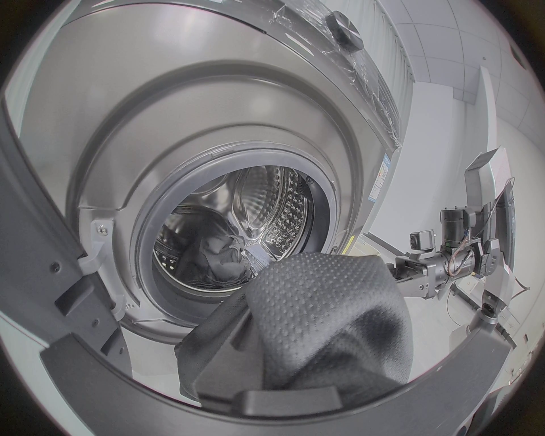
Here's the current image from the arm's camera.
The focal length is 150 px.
Operator: Distance of pixel 330,157 from camera < 0.5 m?
Robot: yep
Operator: Quick one: depth of pixel 322,162?
Robot: Its depth is about 0.187 m.
Operator: Do you think pixel 387,233 or pixel 258,97 is closer to the camera?
Robot: Closer: pixel 258,97
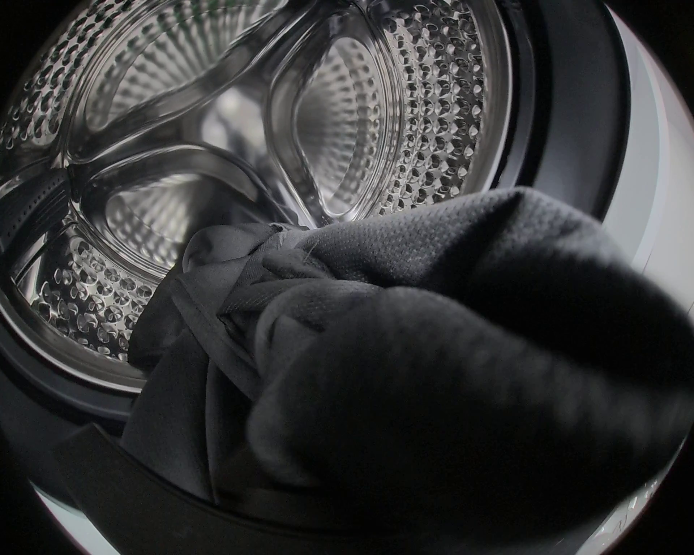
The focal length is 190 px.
Operator: Distance of pixel 422,156 from camera < 0.2 m?
Robot: nope
Operator: Quick one: depth of pixel 209,165?
Robot: Its depth is about 0.170 m.
